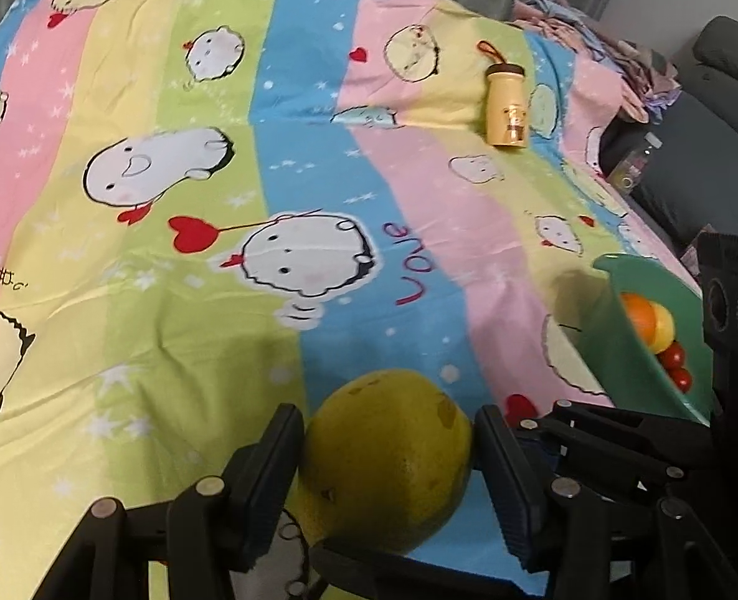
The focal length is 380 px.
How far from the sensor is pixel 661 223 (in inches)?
26.11

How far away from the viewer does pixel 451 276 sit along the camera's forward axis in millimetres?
282

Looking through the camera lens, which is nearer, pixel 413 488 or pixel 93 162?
pixel 413 488

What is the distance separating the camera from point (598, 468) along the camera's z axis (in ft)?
0.353

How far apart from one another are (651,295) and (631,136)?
0.603 m

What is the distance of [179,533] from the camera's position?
0.189 feet

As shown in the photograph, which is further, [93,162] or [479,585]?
[93,162]

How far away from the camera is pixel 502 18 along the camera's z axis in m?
0.914

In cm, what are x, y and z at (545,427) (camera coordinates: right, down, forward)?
(6.7, 4.9, 12.9)

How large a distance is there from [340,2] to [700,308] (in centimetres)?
59.4

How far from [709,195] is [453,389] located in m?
0.794

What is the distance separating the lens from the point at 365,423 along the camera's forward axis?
9.7 cm

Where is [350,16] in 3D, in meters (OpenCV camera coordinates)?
(-0.033, -0.400, 0.431)

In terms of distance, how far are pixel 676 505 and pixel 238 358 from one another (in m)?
0.204

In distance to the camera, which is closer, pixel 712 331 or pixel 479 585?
pixel 479 585

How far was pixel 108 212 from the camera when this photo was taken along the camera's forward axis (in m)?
0.276

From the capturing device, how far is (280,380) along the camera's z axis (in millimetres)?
209
